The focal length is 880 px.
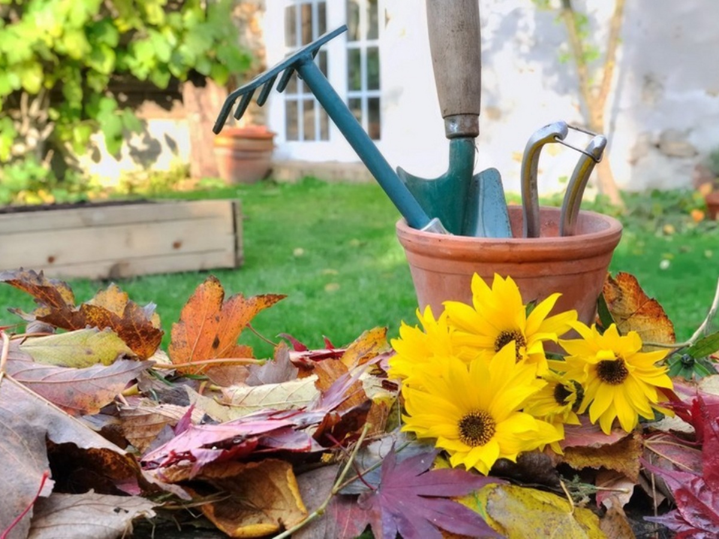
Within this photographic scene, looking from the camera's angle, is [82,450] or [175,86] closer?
[82,450]

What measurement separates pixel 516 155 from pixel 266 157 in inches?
85.2

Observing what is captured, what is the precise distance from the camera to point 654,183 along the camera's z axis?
5448 mm

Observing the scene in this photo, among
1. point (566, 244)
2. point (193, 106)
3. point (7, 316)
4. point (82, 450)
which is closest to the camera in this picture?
point (82, 450)

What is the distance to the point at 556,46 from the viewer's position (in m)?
5.67

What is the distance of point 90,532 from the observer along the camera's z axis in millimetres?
463

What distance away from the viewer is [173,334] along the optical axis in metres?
0.72

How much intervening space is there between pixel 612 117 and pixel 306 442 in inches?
211

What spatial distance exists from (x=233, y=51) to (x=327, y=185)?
119 centimetres

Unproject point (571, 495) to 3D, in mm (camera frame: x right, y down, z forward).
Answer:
(130, 139, 542)

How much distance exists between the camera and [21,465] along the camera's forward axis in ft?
1.58

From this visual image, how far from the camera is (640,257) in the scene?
3.71 metres

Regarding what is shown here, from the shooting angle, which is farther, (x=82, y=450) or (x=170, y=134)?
(x=170, y=134)

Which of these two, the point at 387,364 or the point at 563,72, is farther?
the point at 563,72

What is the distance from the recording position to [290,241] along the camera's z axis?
4.32 metres

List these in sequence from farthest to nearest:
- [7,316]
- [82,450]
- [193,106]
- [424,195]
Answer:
[193,106]
[7,316]
[424,195]
[82,450]

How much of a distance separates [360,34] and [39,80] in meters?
2.56

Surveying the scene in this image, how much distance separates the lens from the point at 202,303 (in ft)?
2.39

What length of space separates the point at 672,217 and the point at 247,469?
4.53 m

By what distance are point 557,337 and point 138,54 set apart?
5902 millimetres

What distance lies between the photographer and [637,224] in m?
4.57

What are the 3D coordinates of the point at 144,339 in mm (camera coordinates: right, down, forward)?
(-166, 54, 678)

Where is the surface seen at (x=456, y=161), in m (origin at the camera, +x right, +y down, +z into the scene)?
(0.09, -0.10, 0.82)
